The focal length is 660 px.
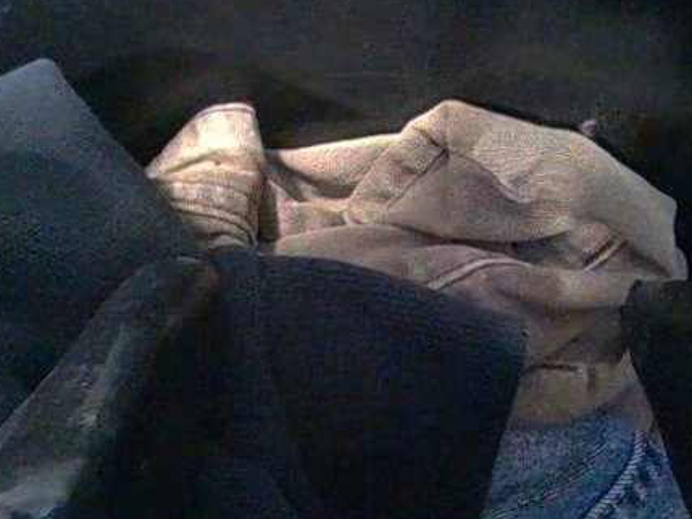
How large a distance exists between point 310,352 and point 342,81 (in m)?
0.067

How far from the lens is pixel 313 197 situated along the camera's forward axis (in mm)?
168

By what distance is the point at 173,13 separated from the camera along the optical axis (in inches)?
5.27

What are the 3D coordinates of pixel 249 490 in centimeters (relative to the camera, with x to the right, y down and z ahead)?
(-1.4, 3.2, 9.4)

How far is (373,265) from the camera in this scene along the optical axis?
15.5cm

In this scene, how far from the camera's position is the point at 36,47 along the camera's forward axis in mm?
137

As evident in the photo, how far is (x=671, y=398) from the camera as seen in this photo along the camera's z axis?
0.088 meters

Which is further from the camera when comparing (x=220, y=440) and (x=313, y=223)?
(x=313, y=223)

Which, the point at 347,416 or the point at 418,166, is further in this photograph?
the point at 418,166

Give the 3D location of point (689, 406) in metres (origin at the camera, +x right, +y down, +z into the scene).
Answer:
(0.043, 0.019, 0.083)

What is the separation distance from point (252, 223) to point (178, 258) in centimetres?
5.1

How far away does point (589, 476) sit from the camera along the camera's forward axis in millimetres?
163

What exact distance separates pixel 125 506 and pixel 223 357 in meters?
0.037

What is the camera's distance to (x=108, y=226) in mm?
105

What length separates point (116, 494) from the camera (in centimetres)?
6.4

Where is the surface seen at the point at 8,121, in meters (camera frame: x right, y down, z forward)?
(-0.055, -0.023, 0.107)

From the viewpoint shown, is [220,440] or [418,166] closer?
[220,440]

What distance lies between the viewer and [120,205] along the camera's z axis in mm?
107

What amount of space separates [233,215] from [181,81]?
0.034 m

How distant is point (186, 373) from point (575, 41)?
0.107 m

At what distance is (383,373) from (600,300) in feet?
0.201
